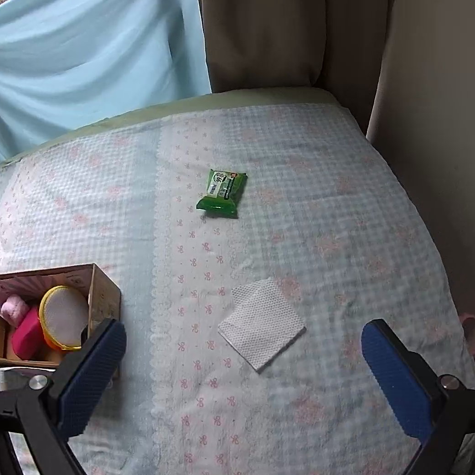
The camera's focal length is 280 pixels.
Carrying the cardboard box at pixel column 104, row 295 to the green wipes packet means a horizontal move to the right in the frame.
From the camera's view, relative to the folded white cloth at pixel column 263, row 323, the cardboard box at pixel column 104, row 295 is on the left.
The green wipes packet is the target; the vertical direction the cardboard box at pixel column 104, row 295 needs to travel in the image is up.
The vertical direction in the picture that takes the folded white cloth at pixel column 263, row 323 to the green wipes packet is up.
